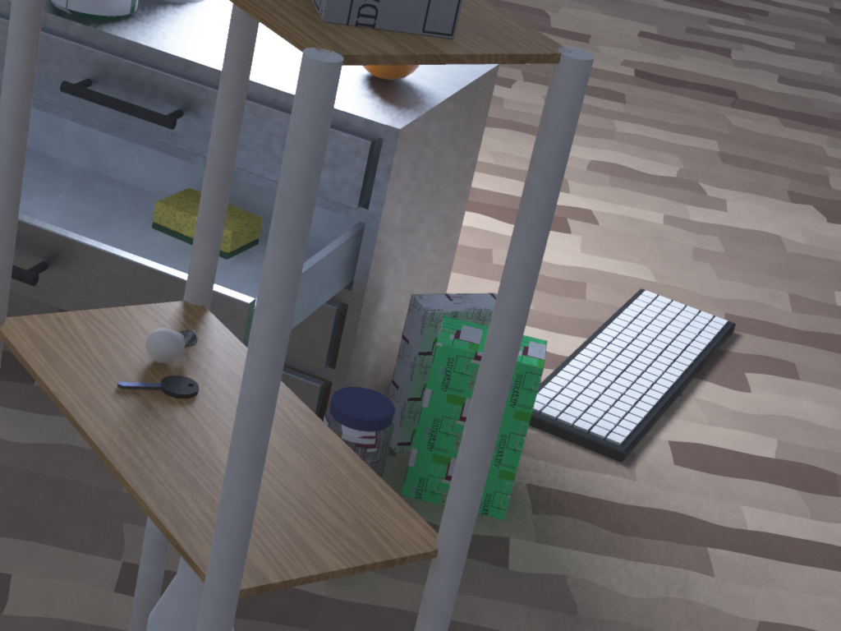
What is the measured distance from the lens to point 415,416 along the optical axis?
1.829 metres

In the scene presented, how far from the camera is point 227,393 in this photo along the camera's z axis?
1211 mm

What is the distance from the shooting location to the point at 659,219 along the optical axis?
2601 millimetres

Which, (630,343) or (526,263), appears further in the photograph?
(630,343)

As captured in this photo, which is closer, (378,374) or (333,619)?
(333,619)

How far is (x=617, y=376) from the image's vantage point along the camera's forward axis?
2.072 m

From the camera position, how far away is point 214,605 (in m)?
0.997

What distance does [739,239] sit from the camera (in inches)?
102.19

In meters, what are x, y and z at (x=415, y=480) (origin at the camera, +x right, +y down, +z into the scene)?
(-0.005, 0.159, 1.759)

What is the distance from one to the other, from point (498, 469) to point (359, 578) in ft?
0.644

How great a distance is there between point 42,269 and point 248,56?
393 mm

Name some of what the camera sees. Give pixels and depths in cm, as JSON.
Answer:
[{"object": "key", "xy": [167, 386], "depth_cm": 119.6}, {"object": "bulb", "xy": [168, 343], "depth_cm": 121.8}]

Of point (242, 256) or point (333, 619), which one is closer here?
point (333, 619)

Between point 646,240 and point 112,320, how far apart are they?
53.46 inches

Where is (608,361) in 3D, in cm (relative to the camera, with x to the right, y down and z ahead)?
(21.6, 5.2, 210.0)

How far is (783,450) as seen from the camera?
6.643 feet

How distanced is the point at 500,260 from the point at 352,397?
2.300ft

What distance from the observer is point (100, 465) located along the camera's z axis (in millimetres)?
1706
